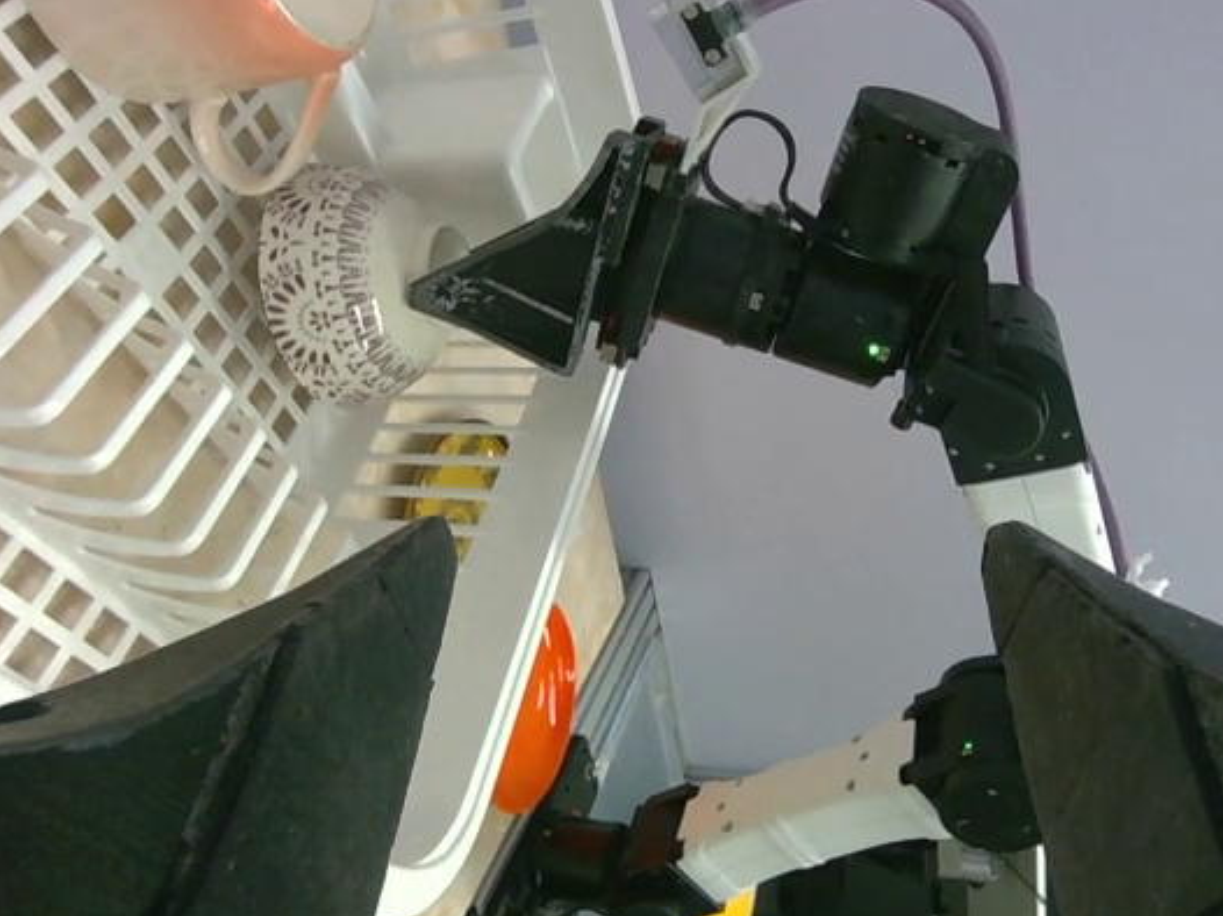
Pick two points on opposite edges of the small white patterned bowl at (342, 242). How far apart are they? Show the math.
Physical span ≈ 9.9 cm
Edge pixels: (328, 397), (376, 179)
Span in the image = √((376 - 328)² + (397 - 179)²) = 223 px
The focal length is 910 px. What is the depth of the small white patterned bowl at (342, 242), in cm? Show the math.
Distance from the camera = focal length × physical span / span in the image = 910 × 9.9 / 223 = 40.4 cm
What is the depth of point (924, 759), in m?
0.516
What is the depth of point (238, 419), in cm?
36.1
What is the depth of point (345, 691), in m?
0.108
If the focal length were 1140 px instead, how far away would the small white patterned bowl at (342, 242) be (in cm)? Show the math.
Distance from the camera = focal length × physical span / span in the image = 1140 × 9.9 / 223 = 50.6 cm
